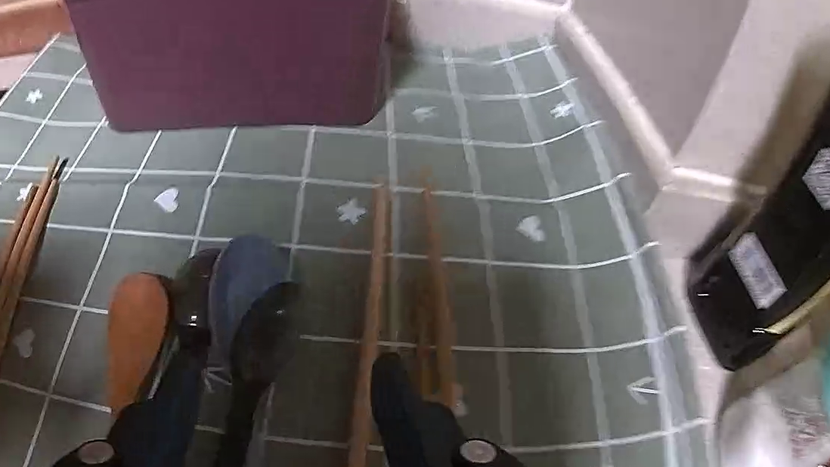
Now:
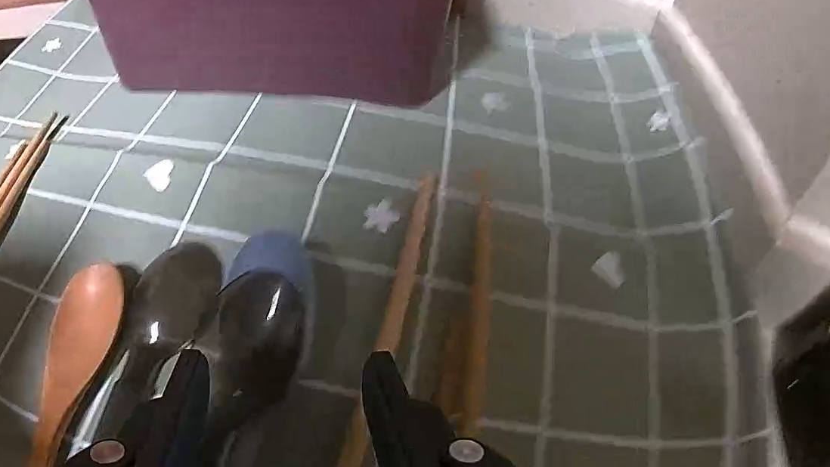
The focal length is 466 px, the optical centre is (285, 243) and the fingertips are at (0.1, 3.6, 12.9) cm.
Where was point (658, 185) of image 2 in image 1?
[563, 161]
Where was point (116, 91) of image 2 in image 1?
[107, 133]
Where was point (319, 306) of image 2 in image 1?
[315, 283]
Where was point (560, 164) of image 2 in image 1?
[484, 155]
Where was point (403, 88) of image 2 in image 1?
[351, 111]
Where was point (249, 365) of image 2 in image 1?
[260, 343]
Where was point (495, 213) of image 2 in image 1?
[437, 199]
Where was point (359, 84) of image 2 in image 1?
[315, 111]
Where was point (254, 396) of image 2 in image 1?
[268, 365]
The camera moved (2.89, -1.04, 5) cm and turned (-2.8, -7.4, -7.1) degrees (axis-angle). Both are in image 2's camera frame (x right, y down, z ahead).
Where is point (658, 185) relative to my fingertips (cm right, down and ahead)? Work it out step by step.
In image 1: (563, 161)
Lens distortion: too large to triangulate
Depth by eye ≈ 17.0 cm
Right of the camera ≈ 18.0 cm
Down from the camera ≈ -2.8 cm
From the fingertips = (right, down, depth) − fingertips = (18.0, -2.8, 17.0) − (0.1, 3.6, 12.9) = (17.9, -6.4, 4.1) cm
Would the fingertips close on that exact spot? no
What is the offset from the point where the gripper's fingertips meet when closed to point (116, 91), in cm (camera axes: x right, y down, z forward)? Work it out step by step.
In image 1: (107, 133)
Lens distortion: large, but it mostly cancels out here
Corrected for the turn = (107, 133) rotated by (2.8, 7.4, 7.1) degrees = (187, 96)
Disparity in x = 187 − 116 = 71 px
Pixels from centre = 187 − 285 = -98 px
Depth = (focal length × move right − pixels from centre × move ahead) / disparity = (466 × 2.89 − (-98) × 5) / 71 = (1346.74 − (-490)) / 71 = 1836.74 / 71 = 25.9 cm
Right of the camera ≈ -10.2 cm
Down from the camera ≈ -9.3 cm
From the fingertips = (right, down, depth) − fingertips = (-10.2, -9.3, 25.9) − (0.1, 3.6, 12.9) = (-10.3, -12.9, 13.0) cm
Would the fingertips close on that exact spot? no
